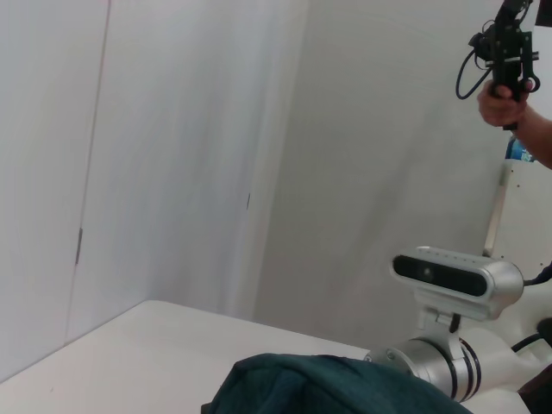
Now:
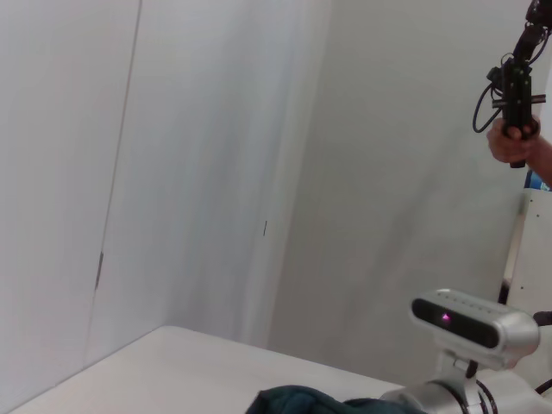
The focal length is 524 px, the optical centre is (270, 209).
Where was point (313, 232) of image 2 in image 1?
[297, 204]
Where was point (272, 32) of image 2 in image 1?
out of view
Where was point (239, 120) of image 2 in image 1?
[220, 91]
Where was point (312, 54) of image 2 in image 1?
[295, 23]
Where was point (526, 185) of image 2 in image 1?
[507, 156]
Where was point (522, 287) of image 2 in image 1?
[502, 256]
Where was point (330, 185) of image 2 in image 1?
[314, 157]
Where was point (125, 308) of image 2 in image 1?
[106, 283]
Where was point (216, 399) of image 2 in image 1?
[198, 372]
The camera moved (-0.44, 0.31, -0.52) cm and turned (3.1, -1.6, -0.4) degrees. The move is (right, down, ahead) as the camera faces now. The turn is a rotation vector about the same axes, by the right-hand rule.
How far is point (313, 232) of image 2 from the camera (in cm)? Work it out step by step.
In image 1: (297, 204)
Lens distortion: small
Without the rotation = (297, 204) rotated by (-3.1, 1.6, 0.4) degrees = (312, 233)
Parallax in x = 312 - 313 = -1 px, too small to triangulate
Depth ≈ 158.9 cm
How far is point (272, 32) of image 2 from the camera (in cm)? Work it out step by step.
In image 1: out of view, so can't triangulate
Depth ≈ 101.3 cm
